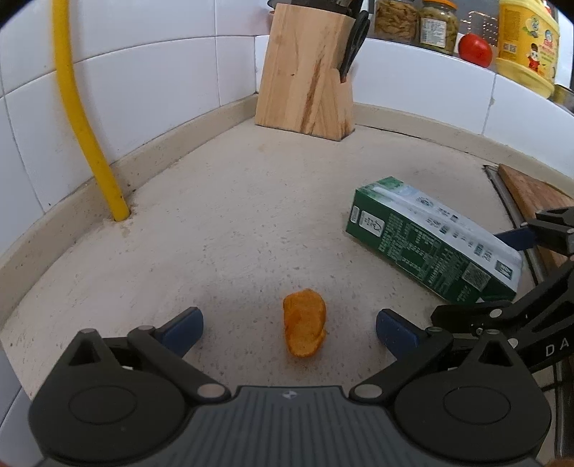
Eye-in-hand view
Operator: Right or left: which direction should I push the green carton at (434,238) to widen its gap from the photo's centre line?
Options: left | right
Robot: right
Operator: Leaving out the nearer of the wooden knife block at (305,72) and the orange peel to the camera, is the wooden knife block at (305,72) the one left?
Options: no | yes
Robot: yes
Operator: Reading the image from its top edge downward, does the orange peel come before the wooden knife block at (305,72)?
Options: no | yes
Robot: no
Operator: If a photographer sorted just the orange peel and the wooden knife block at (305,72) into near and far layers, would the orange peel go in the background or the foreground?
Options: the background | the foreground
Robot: the foreground
